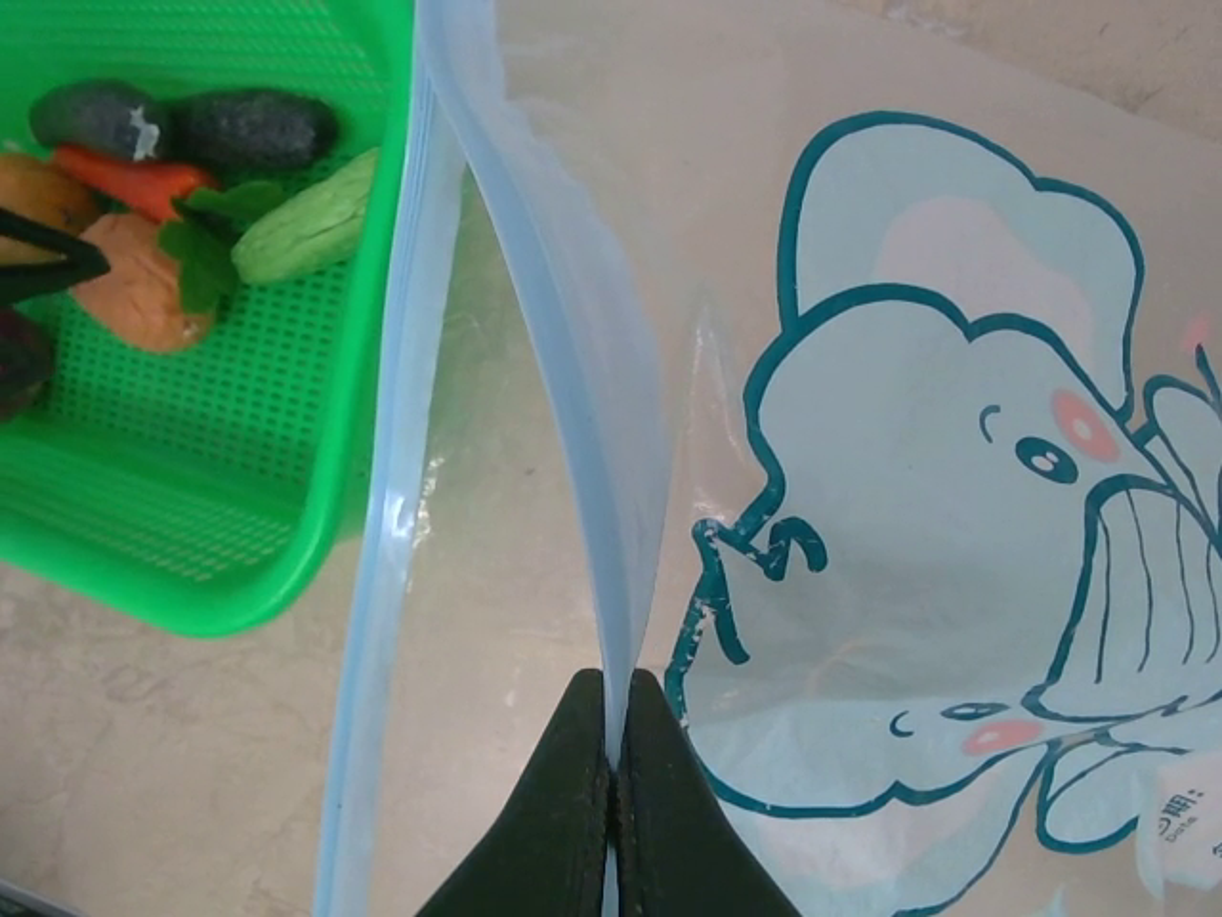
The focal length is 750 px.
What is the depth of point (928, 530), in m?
0.275
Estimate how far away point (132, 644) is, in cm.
42.3
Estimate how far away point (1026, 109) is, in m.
0.276
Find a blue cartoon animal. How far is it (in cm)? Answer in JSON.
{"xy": [951, 625], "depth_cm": 27.1}
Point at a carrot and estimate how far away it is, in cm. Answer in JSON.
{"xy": [146, 190], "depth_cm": 37.9}
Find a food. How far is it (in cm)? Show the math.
Pixel: (312, 230)
Opposite edges: (296, 195), (337, 260)
Span in the image = sqrt((337 - 296)^2 + (260 - 195)^2) = 77 px
True span: about 3.4 cm
Distance = focal length * true span / span in the image = 750 * 3.4 / 77 = 33.1 cm
